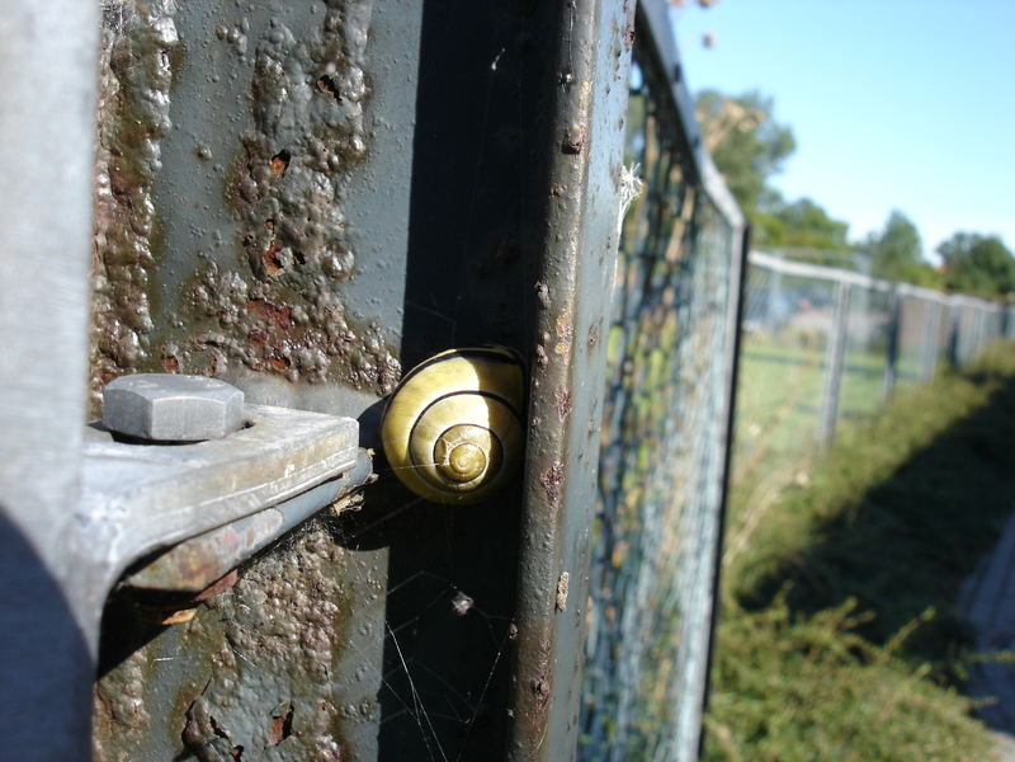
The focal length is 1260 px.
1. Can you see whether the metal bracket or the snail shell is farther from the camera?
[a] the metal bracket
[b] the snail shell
b
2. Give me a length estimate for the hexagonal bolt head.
0.7 inches.
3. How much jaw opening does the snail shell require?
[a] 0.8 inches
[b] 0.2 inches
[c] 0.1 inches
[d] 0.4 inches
a
